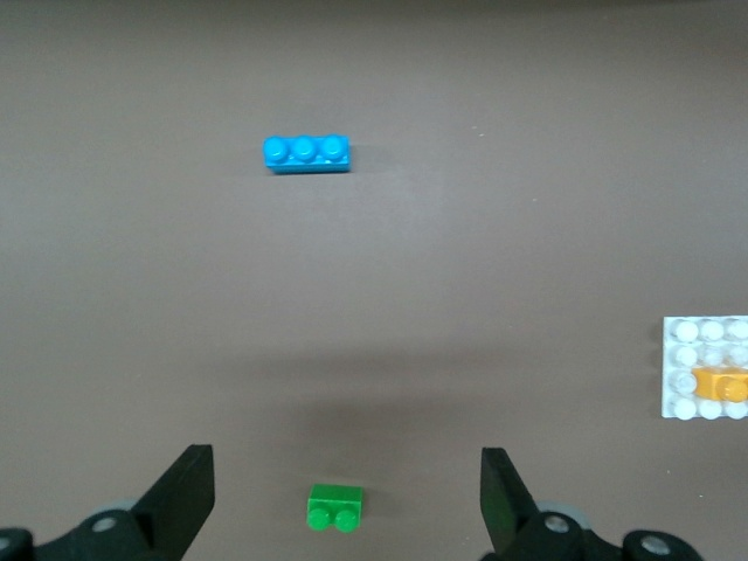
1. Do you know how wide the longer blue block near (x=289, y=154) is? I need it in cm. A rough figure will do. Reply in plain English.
I'd estimate 4 cm.
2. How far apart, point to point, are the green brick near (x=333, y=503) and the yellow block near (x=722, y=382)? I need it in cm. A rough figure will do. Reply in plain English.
Close to 47 cm.
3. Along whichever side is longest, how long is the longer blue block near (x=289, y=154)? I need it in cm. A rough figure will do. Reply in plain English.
Roughly 9 cm.
